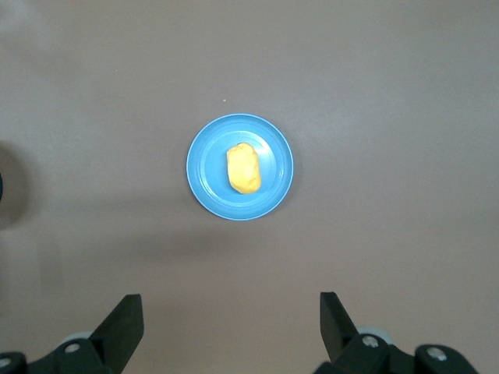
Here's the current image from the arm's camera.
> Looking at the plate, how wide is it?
I'd estimate 19.5 cm.
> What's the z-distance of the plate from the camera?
The plate sits about 56.1 cm away.
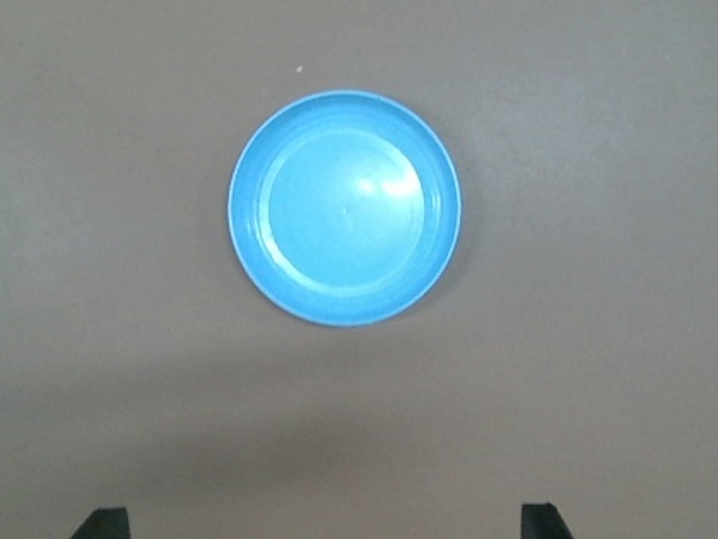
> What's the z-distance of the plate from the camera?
The plate sits about 57.1 cm away.
